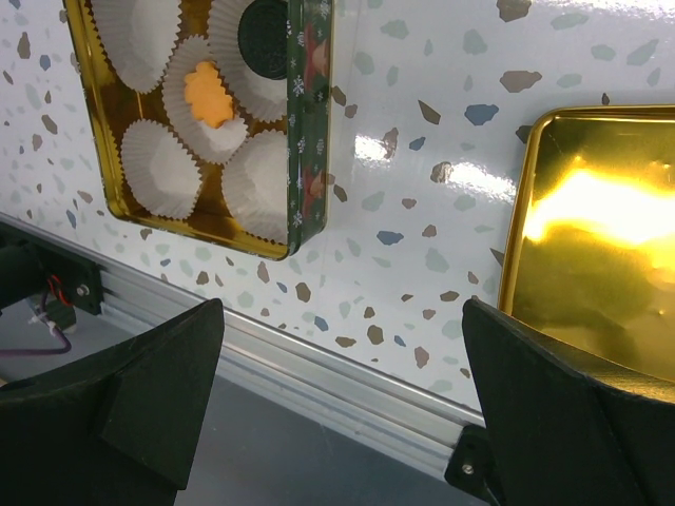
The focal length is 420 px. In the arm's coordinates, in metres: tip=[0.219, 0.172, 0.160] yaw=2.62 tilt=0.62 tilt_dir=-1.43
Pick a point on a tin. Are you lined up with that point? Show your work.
Tin: at (312, 127)
Going straight down, the gripper lands at: (435, 205)
Offset right in the picture ≈ -0.075 m
Offset up in the picture ≈ 0.049 m
Picture right, in the arm's axes = (cos(yaw), sin(yaw)) = (cos(2.62), sin(2.62)) = (-0.867, 0.498)
Picture up, in the arm's axes = (-sin(yaw), cos(yaw)) = (-0.498, -0.867)
Move = offset right · picture right + offset up · picture up = -0.075 · (-0.867, 0.498) + 0.049 · (-0.498, -0.867) = (0.041, -0.080) m
Target = tip + move = (0.219, 0.172) + (0.041, -0.080) = (0.260, 0.092) m
Length of the move = √(0.041² + (-0.080)²) = 0.090 m
Lined up (within 0.02 m)? 0.090 ≥ 0.02, so no
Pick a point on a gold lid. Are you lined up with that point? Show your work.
Gold lid: at (601, 242)
Going straight down, the gripper lands at: (435, 205)
Offset right in the picture ≈ 0.100 m
Offset up in the picture ≈ -0.012 m
Picture right, in the arm's axes = (cos(yaw), sin(yaw)) = (cos(2.62), sin(2.62)) = (-0.867, 0.498)
Picture up, in the arm's axes = (-sin(yaw), cos(yaw)) = (-0.498, -0.867)
Move = offset right · picture right + offset up · picture up = 0.100 · (-0.867, 0.498) + (-0.012) · (-0.498, -0.867) = (-0.081, 0.060) m
Target = tip + move = (0.219, 0.172) + (-0.081, 0.060) = (0.138, 0.232) m
Length of the move = √((-0.081)² + 0.060²) = 0.101 m
Lined up (within 0.02 m)? 0.101 ≥ 0.02, so no
